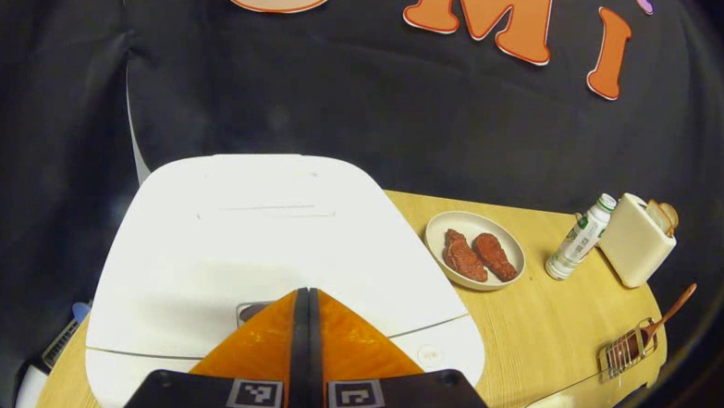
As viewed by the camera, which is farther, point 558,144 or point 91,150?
point 558,144

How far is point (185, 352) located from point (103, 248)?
0.764m

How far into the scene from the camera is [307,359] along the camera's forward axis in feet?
0.297

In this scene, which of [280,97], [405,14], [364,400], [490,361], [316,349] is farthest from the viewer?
[280,97]

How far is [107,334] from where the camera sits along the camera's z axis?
0.106 m

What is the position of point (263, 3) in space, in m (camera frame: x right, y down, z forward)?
(-0.180, -0.458, 0.441)

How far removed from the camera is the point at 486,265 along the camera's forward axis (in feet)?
1.643

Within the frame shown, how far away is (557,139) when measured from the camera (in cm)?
61.4

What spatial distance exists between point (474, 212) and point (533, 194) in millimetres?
239

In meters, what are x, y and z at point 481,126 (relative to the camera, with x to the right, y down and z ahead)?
(0.273, -0.187, 0.604)

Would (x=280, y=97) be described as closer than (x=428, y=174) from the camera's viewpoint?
Yes

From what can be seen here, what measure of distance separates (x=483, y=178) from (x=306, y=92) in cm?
47.6

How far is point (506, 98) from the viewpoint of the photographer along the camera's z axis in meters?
0.556

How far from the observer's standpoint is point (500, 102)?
56.4cm

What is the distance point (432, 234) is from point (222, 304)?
1.487ft

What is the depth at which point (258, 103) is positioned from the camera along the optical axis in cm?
58.7

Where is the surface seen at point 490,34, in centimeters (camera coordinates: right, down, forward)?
(28.1, -37.0, 46.6)

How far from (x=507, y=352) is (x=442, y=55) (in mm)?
602

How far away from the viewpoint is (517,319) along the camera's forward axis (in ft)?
1.356

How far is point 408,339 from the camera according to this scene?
0.500 ft

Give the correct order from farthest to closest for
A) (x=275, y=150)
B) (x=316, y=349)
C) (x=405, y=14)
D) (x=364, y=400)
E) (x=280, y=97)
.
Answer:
(x=275, y=150), (x=280, y=97), (x=405, y=14), (x=316, y=349), (x=364, y=400)

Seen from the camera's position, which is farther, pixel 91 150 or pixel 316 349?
pixel 91 150

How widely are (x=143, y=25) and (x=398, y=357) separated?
2.775 feet
